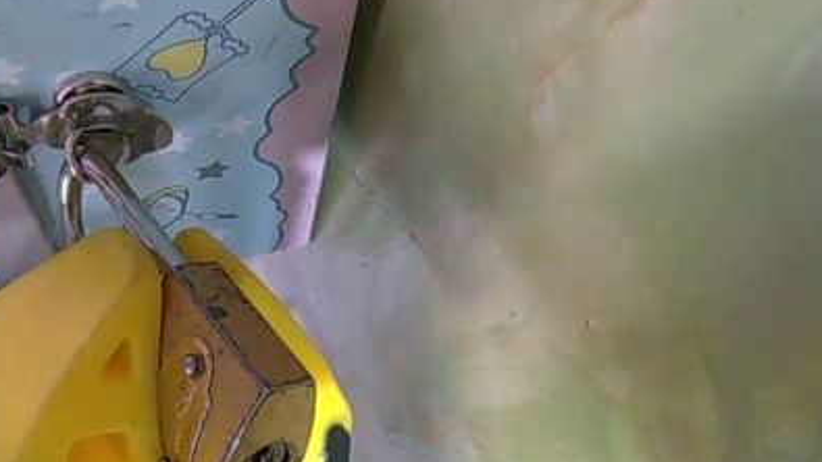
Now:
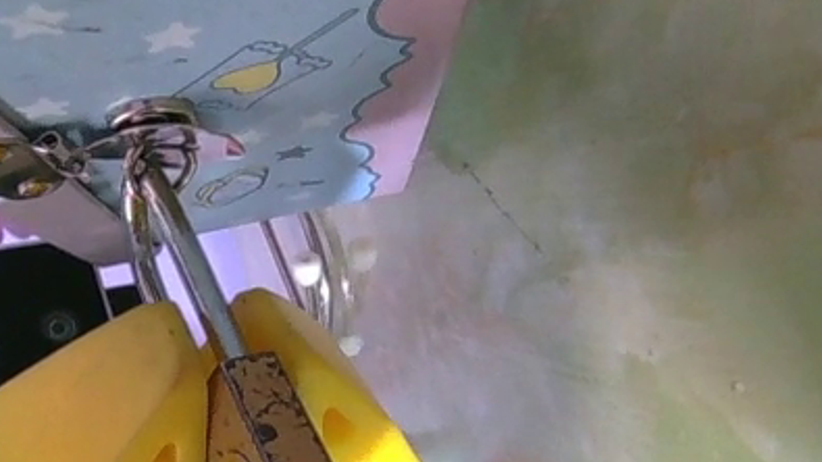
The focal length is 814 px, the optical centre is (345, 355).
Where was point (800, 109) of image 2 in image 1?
out of view
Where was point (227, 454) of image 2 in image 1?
moved
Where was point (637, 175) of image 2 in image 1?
[486, 122]
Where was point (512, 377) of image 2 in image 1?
[404, 391]
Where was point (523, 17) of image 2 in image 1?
out of view
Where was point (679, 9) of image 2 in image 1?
out of view
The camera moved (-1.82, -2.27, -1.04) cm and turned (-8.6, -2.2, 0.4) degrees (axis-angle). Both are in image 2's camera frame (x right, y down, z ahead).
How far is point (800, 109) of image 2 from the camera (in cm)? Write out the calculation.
In image 1: out of view, so can't triangulate
Depth by eye ~ 8.4 cm
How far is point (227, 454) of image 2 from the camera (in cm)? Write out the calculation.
In image 1: it moved, so can't triangulate
Depth by eye ~ 9.3 cm
